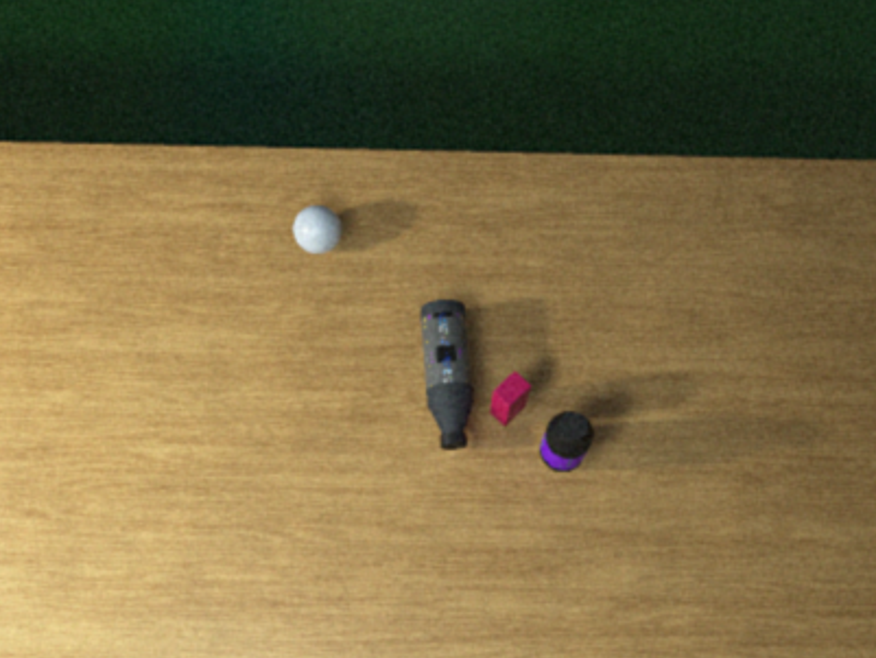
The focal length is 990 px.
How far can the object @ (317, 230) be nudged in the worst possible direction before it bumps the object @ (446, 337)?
0.128 m
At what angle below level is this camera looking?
68 degrees
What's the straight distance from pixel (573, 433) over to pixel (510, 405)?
0.077 m
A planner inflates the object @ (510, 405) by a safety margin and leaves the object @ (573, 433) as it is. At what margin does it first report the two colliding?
0.039 m
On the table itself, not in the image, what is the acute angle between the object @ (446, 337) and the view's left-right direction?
86 degrees
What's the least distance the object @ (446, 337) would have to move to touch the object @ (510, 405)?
0.019 m
